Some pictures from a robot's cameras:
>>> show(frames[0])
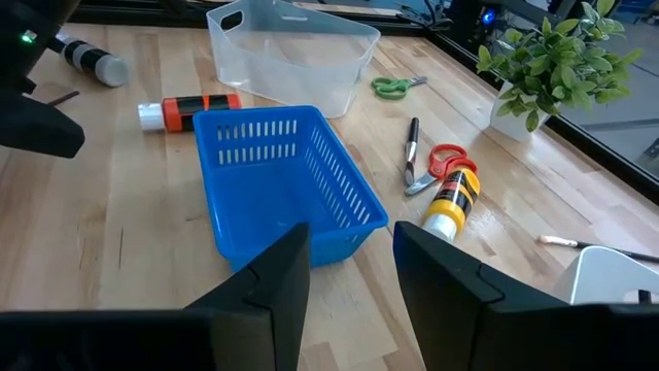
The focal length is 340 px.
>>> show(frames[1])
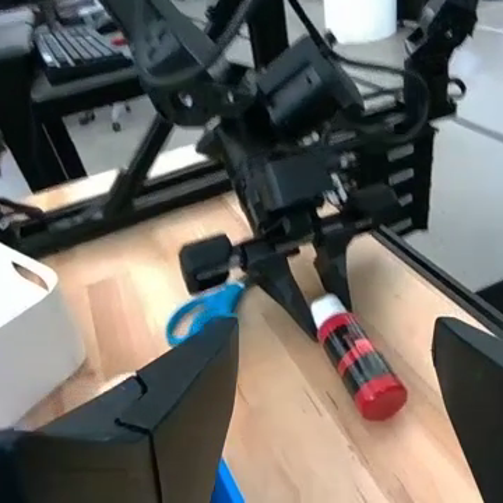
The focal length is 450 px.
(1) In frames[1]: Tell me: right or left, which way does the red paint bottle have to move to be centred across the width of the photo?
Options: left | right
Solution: left
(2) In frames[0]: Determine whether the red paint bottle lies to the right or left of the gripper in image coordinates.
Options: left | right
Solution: left
